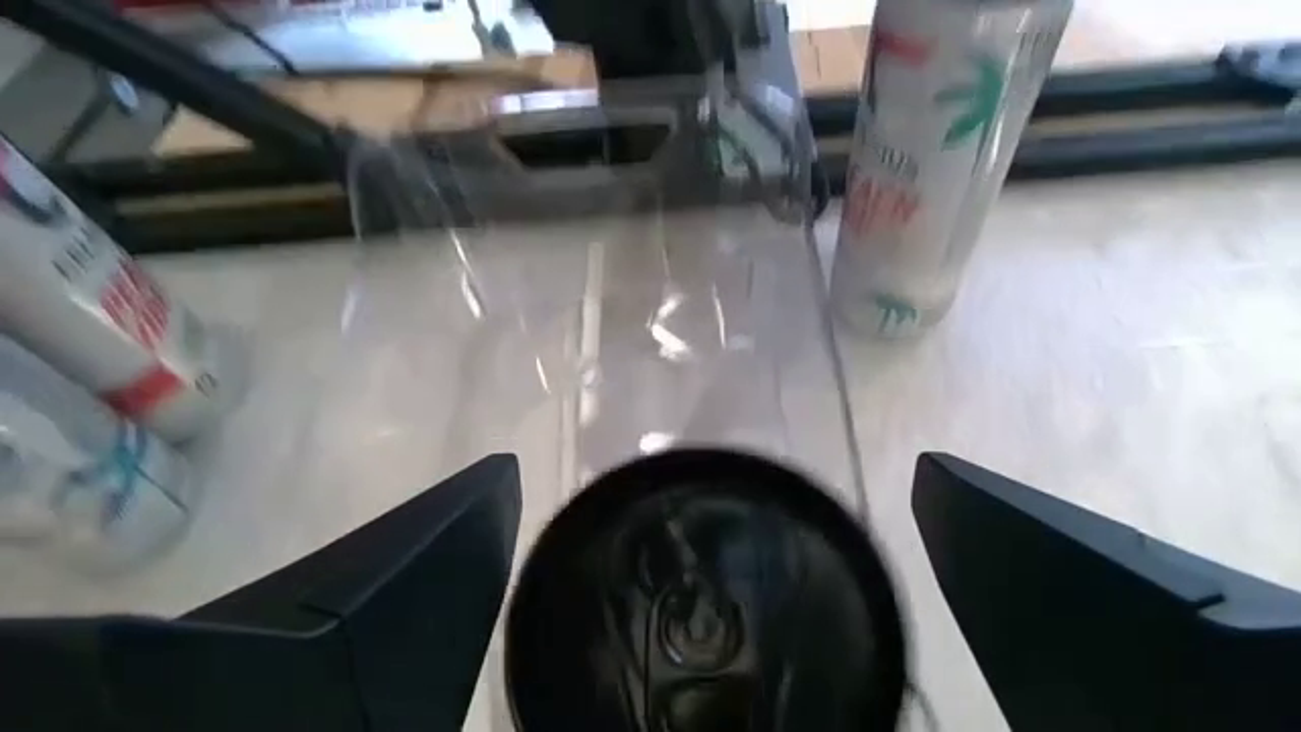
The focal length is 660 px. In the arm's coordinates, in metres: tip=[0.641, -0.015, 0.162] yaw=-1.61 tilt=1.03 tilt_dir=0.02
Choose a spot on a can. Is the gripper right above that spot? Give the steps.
Can: pixel (960, 51)
Going straight down, the gripper lands at: (726, 482)
Offset right in the image ~ 0.077 m
Offset up in the image ~ 0.141 m
Image right, in the arm's axes = (cos(yaw), sin(yaw)) = (cos(-1.61), sin(-1.61)) = (-0.039, -0.999)
Image up, in the arm's axes = (-sin(yaw), cos(yaw)) = (0.999, -0.039)
Move = offset right * image right + offset up * image up = 0.077 * (-0.039, -0.999) + 0.141 * (0.999, -0.039) = (0.138, -0.082) m
Target = tip + move = (0.641, -0.015) + (0.138, -0.082) = (0.779, -0.097) m
Distance to move = sqrt(0.138**2 + (-0.082)**2) = 0.161 m
Lined up (within 0.02 m)? 0.161 >= 0.02, so no
